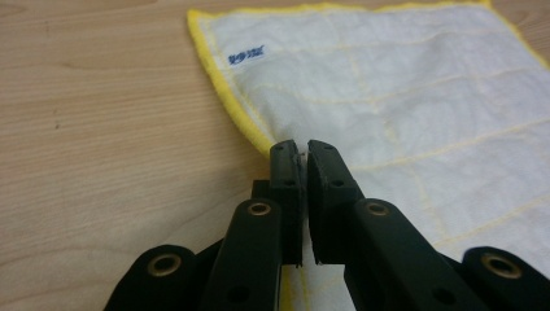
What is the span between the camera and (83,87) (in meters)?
0.14

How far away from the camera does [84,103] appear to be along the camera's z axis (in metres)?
0.14

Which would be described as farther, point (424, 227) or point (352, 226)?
point (424, 227)

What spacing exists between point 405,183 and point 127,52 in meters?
0.17

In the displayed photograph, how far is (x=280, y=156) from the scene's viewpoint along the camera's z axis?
0.10 m

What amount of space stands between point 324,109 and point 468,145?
0.09 metres

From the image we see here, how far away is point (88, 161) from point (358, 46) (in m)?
0.18

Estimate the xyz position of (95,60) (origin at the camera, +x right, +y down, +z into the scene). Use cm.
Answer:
(-9.9, -5.3, 15.4)

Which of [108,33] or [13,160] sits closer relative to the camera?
[13,160]

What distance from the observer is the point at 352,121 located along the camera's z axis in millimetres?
162

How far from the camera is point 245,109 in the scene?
0.14 meters

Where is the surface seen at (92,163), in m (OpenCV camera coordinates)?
(-0.081, 0.004, 0.124)

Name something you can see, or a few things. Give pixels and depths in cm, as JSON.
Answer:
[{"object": "small blue label", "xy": [248, 55], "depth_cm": 17.0}, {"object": "cloth", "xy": [401, 83], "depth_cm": 18.8}]

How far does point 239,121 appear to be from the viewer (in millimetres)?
140

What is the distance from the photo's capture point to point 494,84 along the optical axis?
8.13 inches

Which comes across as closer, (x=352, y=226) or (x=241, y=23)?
(x=352, y=226)

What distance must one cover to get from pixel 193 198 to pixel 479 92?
20.6cm

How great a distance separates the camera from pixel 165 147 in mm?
135
